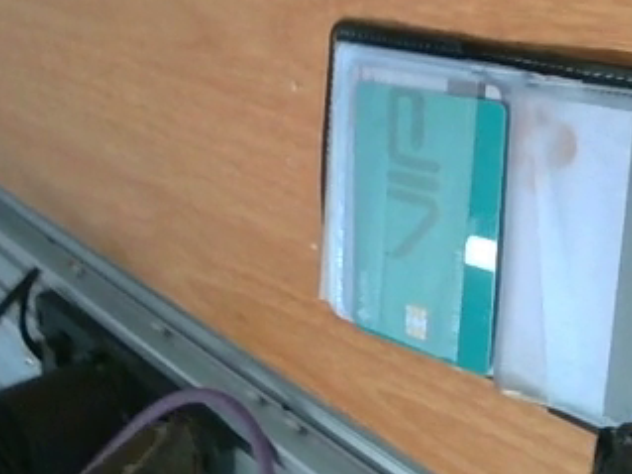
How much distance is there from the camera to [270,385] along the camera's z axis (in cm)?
36.1

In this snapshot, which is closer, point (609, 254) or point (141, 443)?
point (141, 443)

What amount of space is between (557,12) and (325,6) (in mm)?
92

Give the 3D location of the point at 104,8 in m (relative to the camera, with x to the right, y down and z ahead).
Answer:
(-0.102, -0.111, 0.382)

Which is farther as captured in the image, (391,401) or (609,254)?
(391,401)

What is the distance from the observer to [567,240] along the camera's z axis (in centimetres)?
20.5

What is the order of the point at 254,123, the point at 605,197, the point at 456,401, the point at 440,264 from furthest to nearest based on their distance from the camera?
the point at 254,123
the point at 456,401
the point at 440,264
the point at 605,197

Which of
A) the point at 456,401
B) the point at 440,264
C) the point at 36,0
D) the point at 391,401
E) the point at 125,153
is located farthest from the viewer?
the point at 36,0

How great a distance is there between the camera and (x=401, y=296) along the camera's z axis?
9.95 inches

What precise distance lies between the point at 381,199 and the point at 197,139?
0.415 ft

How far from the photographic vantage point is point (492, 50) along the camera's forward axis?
21.6cm

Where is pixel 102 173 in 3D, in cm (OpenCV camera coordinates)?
(-11.3, -3.4, 42.6)

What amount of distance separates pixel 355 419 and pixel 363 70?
0.462 feet

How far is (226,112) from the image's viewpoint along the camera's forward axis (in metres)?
0.33

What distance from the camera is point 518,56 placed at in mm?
209

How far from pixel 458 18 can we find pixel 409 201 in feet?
0.19

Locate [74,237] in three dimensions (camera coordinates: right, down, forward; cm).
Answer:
(-14.1, -0.1, 47.3)

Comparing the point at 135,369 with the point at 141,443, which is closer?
the point at 141,443

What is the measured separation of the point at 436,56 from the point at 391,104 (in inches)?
0.79

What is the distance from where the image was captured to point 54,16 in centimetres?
42.5

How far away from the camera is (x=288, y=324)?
32.8 centimetres

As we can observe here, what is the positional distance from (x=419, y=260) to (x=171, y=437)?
0.518ft

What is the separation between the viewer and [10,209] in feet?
1.89
